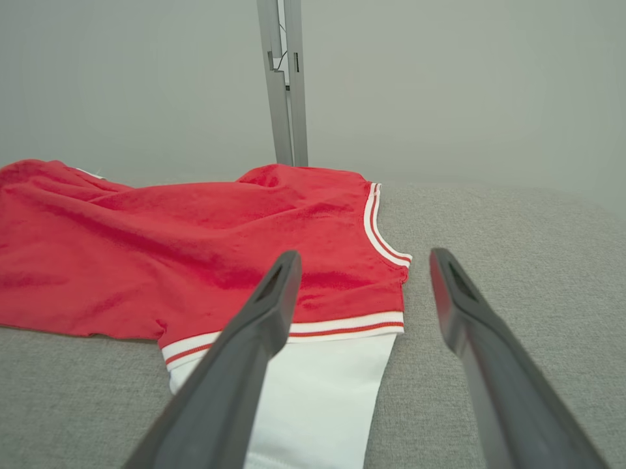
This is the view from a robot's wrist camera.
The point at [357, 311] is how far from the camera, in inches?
9.3 inches
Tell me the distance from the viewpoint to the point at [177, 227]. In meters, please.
0.309 meters
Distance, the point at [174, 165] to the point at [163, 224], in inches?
22.6 inches
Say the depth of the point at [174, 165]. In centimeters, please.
82.6 centimeters
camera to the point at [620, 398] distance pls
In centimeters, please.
18.7 centimeters
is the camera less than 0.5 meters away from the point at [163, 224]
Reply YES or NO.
YES
